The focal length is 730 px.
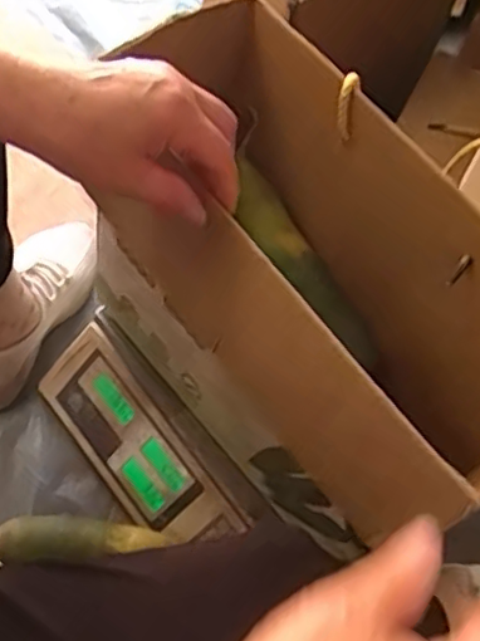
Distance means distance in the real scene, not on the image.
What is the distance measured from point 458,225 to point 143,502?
0.398m

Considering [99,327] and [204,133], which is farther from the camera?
[99,327]

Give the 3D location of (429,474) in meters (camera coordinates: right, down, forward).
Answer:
(0.101, 0.083, 0.388)

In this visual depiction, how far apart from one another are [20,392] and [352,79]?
0.443m

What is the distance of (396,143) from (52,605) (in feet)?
1.166

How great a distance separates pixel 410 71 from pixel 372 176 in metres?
0.500

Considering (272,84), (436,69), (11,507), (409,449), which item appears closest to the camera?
(409,449)

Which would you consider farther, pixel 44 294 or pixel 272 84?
pixel 44 294

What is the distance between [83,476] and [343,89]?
444mm

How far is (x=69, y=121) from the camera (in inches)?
14.75

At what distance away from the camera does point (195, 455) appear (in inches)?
26.21

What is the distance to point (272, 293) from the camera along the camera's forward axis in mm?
433

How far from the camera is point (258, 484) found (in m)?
0.621

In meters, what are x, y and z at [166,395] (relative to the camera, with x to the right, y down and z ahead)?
(-0.070, 0.072, 0.677)

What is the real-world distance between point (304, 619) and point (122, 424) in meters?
0.493

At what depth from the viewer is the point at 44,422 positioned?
2.470ft

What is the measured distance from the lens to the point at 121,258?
61.7 centimetres

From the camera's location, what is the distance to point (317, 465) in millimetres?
451

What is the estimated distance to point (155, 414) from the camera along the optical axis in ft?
2.260

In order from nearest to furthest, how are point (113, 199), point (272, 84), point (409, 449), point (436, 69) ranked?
point (409, 449) < point (113, 199) < point (272, 84) < point (436, 69)

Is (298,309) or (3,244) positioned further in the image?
(3,244)

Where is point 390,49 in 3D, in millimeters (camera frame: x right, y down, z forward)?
(186, -333, 974)

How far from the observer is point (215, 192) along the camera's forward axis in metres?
0.436
